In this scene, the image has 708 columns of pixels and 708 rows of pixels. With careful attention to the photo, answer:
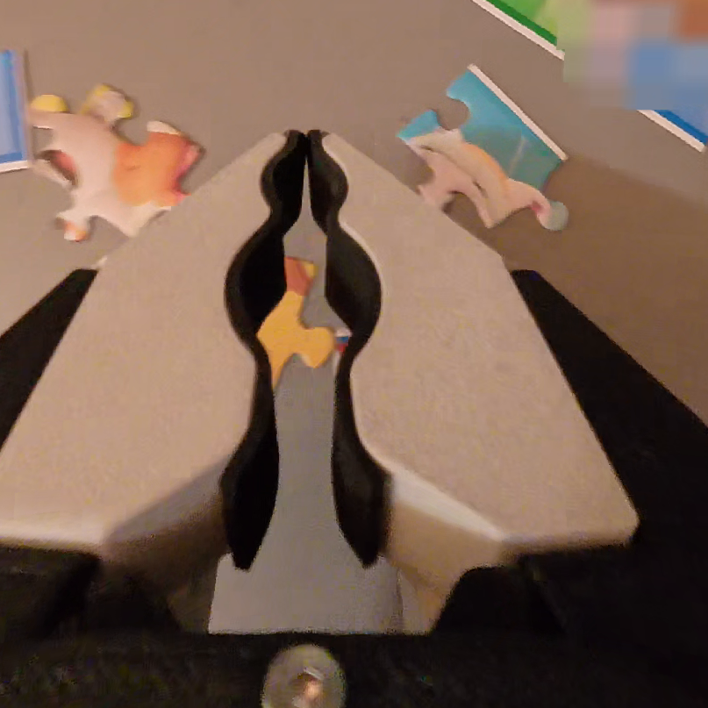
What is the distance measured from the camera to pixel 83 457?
0.073 meters

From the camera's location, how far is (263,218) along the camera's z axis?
0.104m

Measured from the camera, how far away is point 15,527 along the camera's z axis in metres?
0.068

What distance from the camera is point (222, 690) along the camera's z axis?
0.056 m

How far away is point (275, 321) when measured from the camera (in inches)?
7.71

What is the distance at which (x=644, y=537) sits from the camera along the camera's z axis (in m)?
0.071

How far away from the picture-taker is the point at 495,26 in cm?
20.2

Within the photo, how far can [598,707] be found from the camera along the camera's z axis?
5.7 centimetres

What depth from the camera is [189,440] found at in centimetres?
7.5
